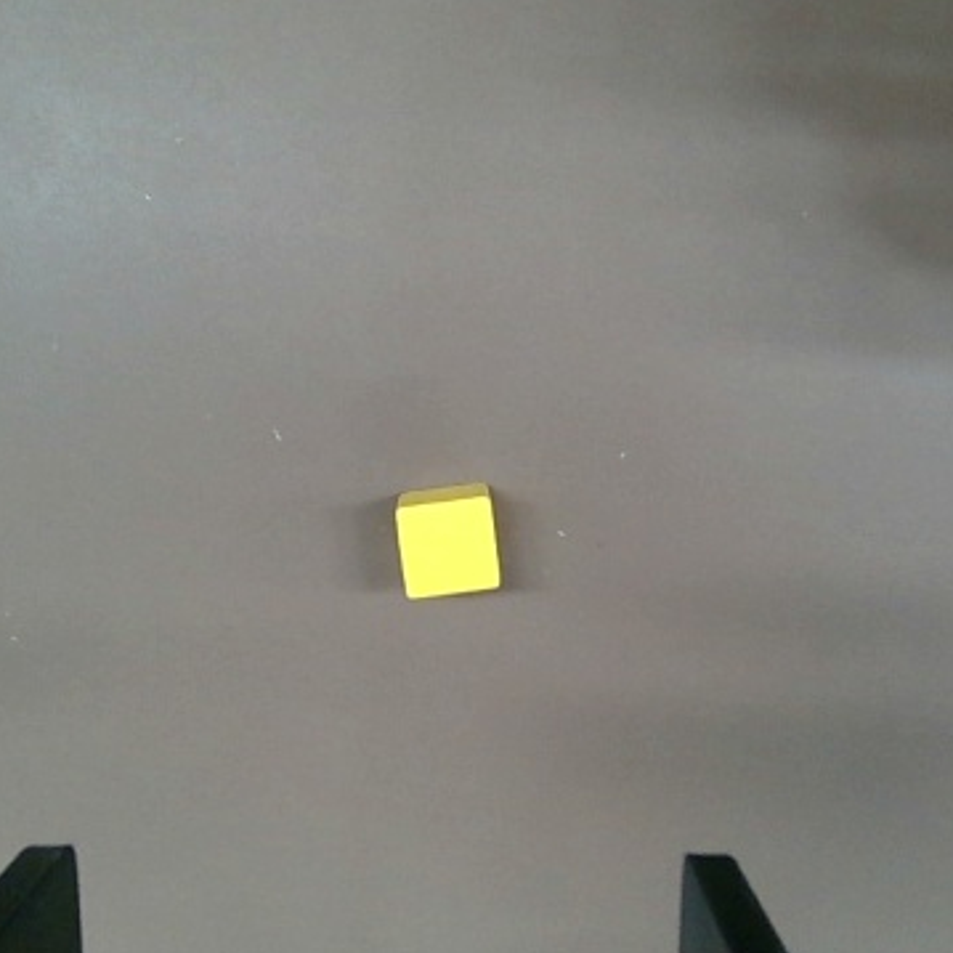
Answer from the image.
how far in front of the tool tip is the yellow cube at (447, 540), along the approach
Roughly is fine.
15 inches
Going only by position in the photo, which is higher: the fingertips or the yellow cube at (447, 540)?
the yellow cube at (447, 540)
